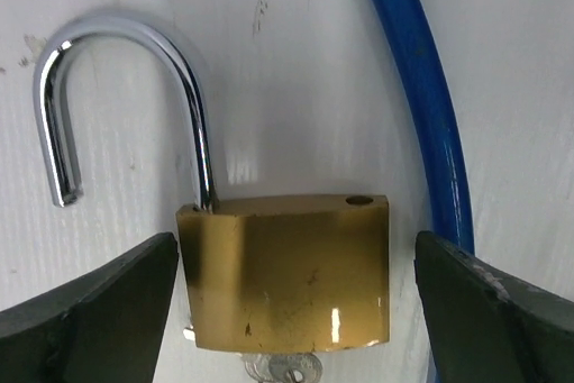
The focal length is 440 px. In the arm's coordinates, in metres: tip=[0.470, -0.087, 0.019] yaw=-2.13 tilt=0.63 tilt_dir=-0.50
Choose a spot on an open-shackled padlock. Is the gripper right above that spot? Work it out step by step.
Open-shackled padlock: at (288, 272)
Where the gripper would land: (294, 241)
Offset right in the image ~ -0.001 m
Offset up in the image ~ -0.006 m
Image right, in the arm's axes = (cos(yaw), sin(yaw)) = (cos(-2.13), sin(-2.13)) = (-0.531, -0.848)
Image up, in the arm's axes = (-sin(yaw), cos(yaw)) = (0.848, -0.531)
Move = offset right * image right + offset up * image up = -0.001 * (-0.531, -0.848) + (-0.006) * (0.848, -0.531) = (-0.005, 0.004) m
Target = tip + move = (0.470, -0.087) + (-0.005, 0.004) = (0.465, -0.083) m
Length of the move = sqrt((-0.005)**2 + 0.004**2) = 0.006 m
Lined up (within 0.02 m)? 0.006 < 0.02, so yes
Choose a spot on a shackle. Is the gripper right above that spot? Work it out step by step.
Shackle: at (128, 25)
Where the gripper would land: (294, 241)
Offset right in the image ~ -0.049 m
Offset up in the image ~ 0.069 m
Image right, in the arm's axes = (cos(yaw), sin(yaw)) = (cos(-2.13), sin(-2.13)) = (-0.531, -0.848)
Image up, in the arm's axes = (-sin(yaw), cos(yaw)) = (0.848, -0.531)
Move = offset right * image right + offset up * image up = -0.049 * (-0.531, -0.848) + 0.069 * (0.848, -0.531) = (0.085, 0.005) m
Target = tip + move = (0.470, -0.087) + (0.085, 0.005) = (0.555, -0.082) m
Length of the move = sqrt(0.085**2 + 0.005**2) = 0.085 m
Lined up (within 0.02 m)? 0.085 >= 0.02, so no
